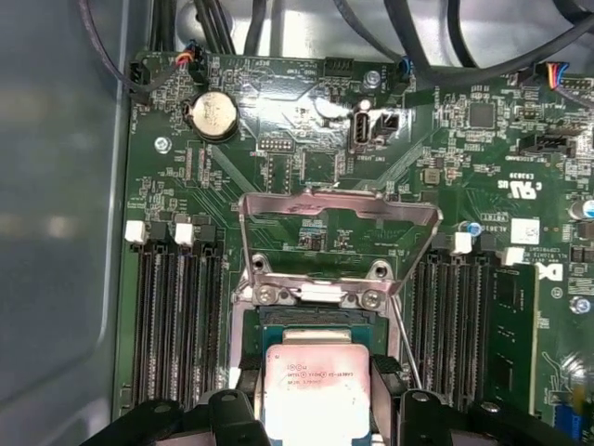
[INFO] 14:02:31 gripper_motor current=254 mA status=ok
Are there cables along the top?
Yes, several dark cables run along the top.
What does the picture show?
A gripper holds a processor near an open socket frame on a green server motherboard, with memory slots on both sides.
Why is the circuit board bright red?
It's green, not red.
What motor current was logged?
254 mA
dist the coin battery @ 212,113 to the cpu @ 315,400, in centimeters?
13.1
